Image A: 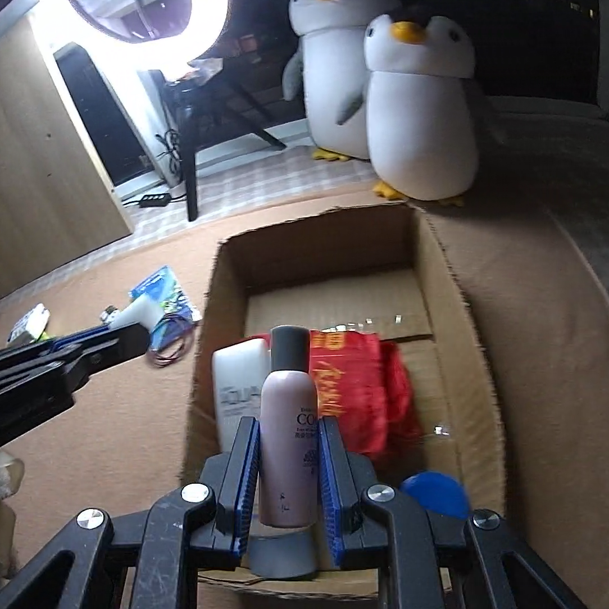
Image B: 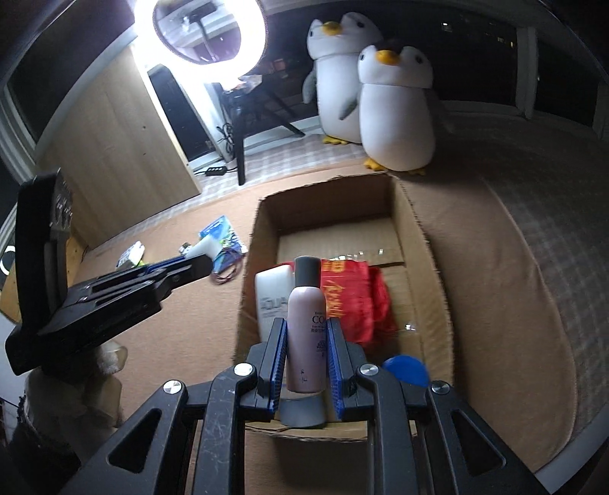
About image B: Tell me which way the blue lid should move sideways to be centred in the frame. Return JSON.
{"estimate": "left"}
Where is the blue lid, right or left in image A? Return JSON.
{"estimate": "right"}
